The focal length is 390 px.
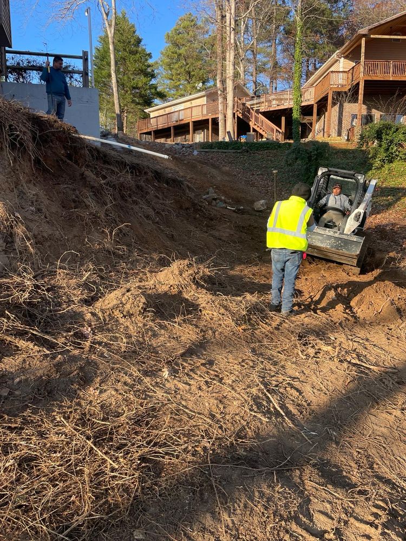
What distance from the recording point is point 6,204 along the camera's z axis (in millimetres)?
5781

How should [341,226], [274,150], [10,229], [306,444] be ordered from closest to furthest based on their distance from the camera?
[306,444], [10,229], [341,226], [274,150]

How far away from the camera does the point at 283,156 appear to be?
65.8 ft

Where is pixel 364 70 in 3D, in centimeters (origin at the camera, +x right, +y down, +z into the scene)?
(943, -1171, 2306)

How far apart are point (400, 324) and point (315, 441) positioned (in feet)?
11.5

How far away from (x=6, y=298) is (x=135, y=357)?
64.8 inches

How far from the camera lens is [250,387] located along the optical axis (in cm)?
395

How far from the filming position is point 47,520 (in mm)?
2391

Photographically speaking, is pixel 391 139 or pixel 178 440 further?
pixel 391 139

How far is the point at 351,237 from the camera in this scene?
7.76 metres

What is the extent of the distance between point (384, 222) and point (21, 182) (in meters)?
11.1

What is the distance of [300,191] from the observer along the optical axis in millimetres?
5613

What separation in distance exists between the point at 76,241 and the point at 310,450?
4667mm

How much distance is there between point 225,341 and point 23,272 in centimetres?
266

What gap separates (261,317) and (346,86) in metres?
24.8

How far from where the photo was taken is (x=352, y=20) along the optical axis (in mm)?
35312

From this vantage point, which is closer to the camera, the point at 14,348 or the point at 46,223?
the point at 14,348

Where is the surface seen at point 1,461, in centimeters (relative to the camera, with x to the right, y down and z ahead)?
(-138, 131, 270)

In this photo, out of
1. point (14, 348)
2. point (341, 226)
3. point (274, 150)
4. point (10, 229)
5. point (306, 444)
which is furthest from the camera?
point (274, 150)

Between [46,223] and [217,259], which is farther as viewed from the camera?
[217,259]

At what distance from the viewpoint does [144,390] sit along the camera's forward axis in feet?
12.0

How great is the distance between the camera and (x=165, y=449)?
296 centimetres

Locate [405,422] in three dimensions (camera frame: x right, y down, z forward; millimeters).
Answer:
(1910, 1440, 3723)
